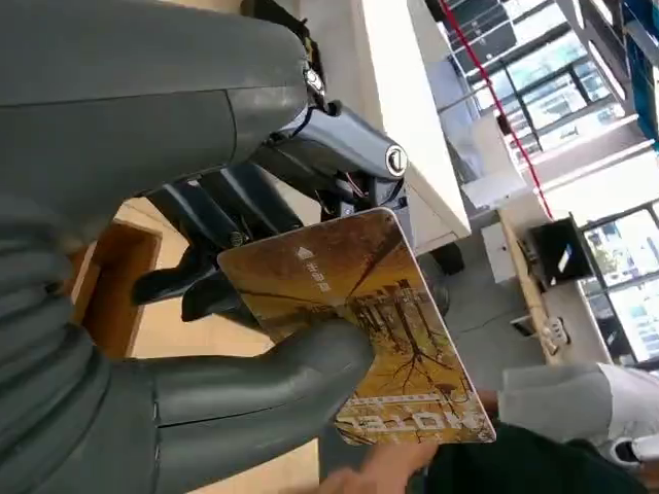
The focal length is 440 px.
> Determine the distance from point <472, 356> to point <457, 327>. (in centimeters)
My estimate is 15.9 cm.
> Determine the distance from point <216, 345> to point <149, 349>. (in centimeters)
My estimate is 7.2 cm.
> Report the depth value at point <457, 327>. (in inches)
Close to 82.3 in.
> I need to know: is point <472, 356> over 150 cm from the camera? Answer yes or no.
Yes
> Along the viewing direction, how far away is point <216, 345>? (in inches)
Maybe 17.7 in.
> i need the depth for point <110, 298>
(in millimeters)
Roughly 278 mm.
